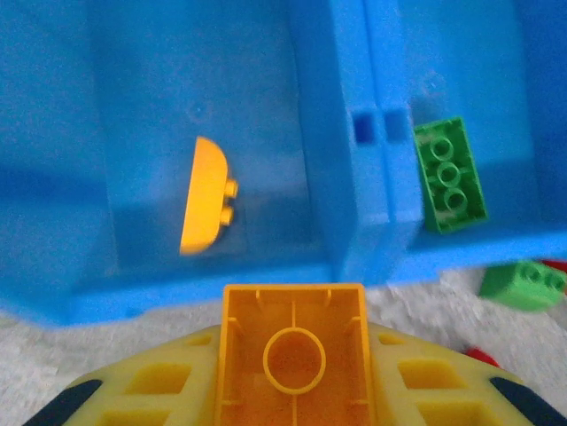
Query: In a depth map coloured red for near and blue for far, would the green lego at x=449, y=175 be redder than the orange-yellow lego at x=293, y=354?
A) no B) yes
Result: A
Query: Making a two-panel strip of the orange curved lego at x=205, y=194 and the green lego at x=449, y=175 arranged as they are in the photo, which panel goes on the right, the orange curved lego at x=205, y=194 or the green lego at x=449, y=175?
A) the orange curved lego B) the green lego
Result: B
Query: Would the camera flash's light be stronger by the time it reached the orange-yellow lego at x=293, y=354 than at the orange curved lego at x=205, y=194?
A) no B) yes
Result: B
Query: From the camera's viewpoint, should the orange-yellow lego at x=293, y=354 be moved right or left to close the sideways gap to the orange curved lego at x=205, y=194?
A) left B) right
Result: A
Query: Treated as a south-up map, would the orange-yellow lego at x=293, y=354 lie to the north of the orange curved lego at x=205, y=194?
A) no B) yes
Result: B
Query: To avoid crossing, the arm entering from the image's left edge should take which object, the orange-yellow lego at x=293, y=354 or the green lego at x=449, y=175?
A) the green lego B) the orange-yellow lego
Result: B
